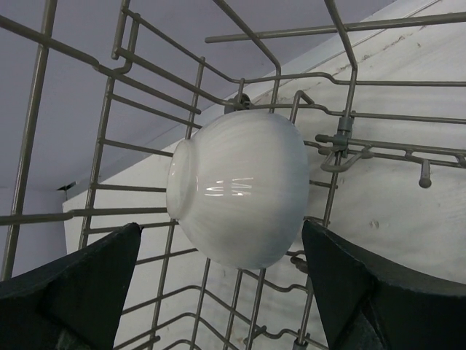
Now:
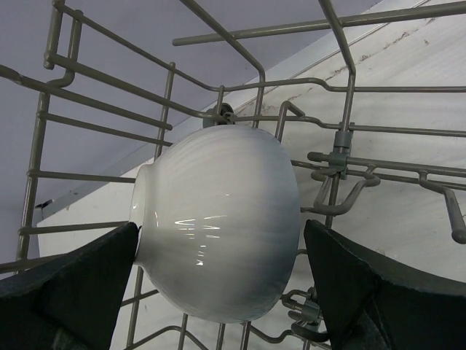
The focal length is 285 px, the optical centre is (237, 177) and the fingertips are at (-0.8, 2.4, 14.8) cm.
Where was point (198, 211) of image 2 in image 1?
[227, 176]
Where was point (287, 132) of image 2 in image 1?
[298, 120]
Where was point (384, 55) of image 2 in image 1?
[383, 55]
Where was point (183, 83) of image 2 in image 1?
[210, 75]
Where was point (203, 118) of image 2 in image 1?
[225, 106]
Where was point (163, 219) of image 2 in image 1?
[197, 183]
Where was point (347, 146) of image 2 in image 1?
[349, 129]
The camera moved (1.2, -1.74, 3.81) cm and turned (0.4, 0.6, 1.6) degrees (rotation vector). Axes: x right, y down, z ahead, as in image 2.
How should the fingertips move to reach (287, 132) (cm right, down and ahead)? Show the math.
Same point in image 1: (298, 120)
Lens distortion: small
Without the rotation = (298, 120) rotated by (-0.4, -0.6, -1.6) degrees = (293, 121)
Parallax in y = 121 - 132 = -11 px
Pixels from centre = 121 - 177 = -56 px
Depth = (focal length * move down - pixels from centre * move ahead) / parallax = (285 * (-1.74) - (-56) * 3.81) / (-11) = (-495.9 - (-213.36)) / (-11) = -282.54 / (-11) = 25.7 cm
Right of the camera = (x - centre x) * depth / focal length = (287 - 237) * 25.7 / 285 = 4.5 cm
Down from the camera = (y - centre y) * depth / focal length = (132 - 177) * 25.7 / 285 = -4.1 cm
From the fingertips = (right, down, depth) - fingertips = (4.5, -4.1, 25.7) - (-0.8, 2.4, 14.8) = (5.3, -6.5, 10.9) cm
Between the fingers? no
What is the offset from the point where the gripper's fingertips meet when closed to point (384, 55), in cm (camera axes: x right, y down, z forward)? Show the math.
Same point in image 1: (383, 55)
Lens distortion: small
Without the rotation = (383, 55) rotated by (-0.4, -0.6, -1.6) degrees = (375, 54)
Parallax in x = 375 - 384 = -9 px, too small to triangulate
Estimated depth: about 20.9 cm
Right of the camera: about 10.9 cm
Down from the camera: about -9.1 cm
From the fingertips = (right, down, depth) - fingertips = (10.9, -9.1, 20.9) - (-0.8, 2.4, 14.8) = (11.7, -11.5, 6.1) cm
Between the fingers? no
